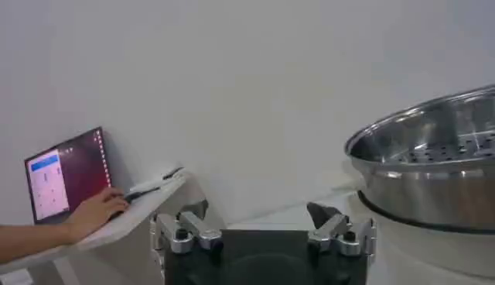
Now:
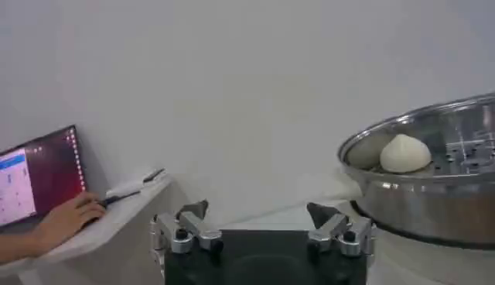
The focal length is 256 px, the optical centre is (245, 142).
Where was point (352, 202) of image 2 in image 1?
[359, 193]
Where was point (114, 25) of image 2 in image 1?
[134, 31]
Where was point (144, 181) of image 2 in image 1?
[163, 178]
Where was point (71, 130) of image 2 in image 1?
[98, 131]
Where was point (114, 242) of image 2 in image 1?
[138, 236]
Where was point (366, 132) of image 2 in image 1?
[375, 126]
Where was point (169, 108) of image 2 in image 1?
[187, 108]
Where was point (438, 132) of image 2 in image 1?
[449, 123]
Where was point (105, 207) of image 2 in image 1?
[129, 202]
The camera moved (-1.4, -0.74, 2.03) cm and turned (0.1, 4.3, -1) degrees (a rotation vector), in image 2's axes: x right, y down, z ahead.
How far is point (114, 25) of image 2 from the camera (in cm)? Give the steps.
Same point in image 1: (134, 31)
Lens distortion: small
With the camera's turn undone = (134, 31) rotated by (-0.1, -4.3, 1) degrees = (113, 25)
Shift in x = 113 − 114 = -1 px, too small to triangulate
Estimated depth ≈ 72.4 cm
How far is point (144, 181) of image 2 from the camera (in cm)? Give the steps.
Same point in image 1: (163, 178)
Lens distortion: small
With the camera's turn undone = (163, 178) rotated by (-0.1, -4.3, 1) degrees = (141, 178)
Shift in x = 141 − 144 = -3 px, too small to triangulate
Estimated depth ≈ 72.5 cm
